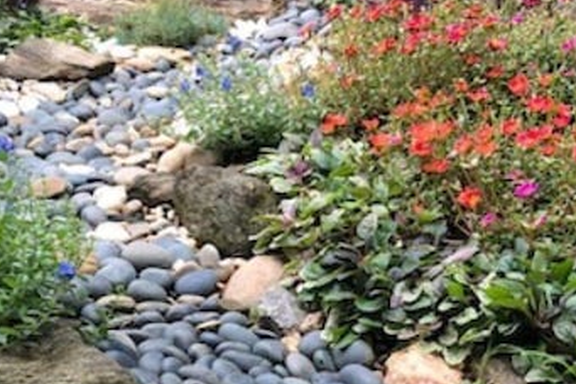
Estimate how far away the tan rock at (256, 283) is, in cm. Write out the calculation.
Edges: (225, 306), (276, 258)
Real size ≈ 22.0 cm
Size in the image = √((276 − 225)² + (306 − 258)²) = 70 px
Focal length ≈ 1120 px
Distance from the camera = focal length × real size / size in the image = 1120 × 22.0 / 70 = 352.0 cm
